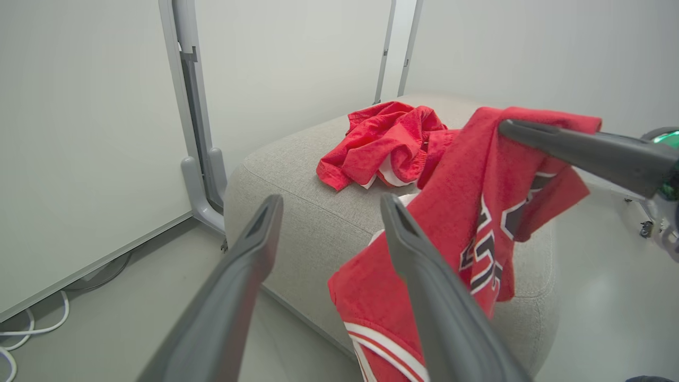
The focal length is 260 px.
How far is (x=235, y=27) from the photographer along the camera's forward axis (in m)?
0.64

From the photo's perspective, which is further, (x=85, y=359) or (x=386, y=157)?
(x=85, y=359)

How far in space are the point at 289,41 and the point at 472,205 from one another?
82.5 centimetres

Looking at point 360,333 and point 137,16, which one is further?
point 137,16

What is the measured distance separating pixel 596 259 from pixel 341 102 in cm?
110.9

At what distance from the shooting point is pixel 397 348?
0.21 m

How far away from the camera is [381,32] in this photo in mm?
1256

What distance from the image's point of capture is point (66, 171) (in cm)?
45.3

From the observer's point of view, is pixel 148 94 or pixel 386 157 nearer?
pixel 386 157

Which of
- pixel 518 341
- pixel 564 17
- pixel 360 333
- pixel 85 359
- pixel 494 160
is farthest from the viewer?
pixel 564 17

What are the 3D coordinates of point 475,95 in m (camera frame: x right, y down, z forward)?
(0.631, -0.418, 1.205)

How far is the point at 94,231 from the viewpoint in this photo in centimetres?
52.7

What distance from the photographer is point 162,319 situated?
1.757 ft

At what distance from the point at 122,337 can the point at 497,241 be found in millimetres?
690

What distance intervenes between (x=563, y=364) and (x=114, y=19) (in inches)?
43.82

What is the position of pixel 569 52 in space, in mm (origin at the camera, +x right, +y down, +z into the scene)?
(882, -506, 954)

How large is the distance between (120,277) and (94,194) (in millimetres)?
231

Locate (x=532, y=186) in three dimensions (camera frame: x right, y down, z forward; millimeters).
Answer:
(122, 2, 162)

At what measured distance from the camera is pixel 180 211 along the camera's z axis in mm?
694

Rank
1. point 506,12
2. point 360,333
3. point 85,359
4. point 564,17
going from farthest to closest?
point 506,12
point 564,17
point 85,359
point 360,333

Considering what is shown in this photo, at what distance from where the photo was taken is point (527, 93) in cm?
108.8

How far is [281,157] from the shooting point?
0.47m

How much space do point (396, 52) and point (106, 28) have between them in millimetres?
1217
